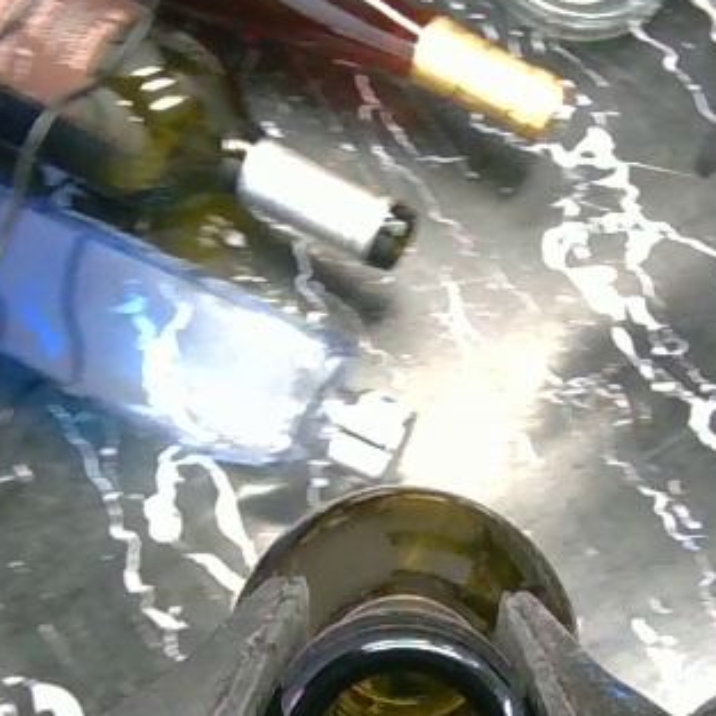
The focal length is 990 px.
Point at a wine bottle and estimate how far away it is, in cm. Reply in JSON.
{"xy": [154, 136], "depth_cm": 38.9}
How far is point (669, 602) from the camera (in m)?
0.429
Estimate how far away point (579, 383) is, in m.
0.446
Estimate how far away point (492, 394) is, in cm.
44.3
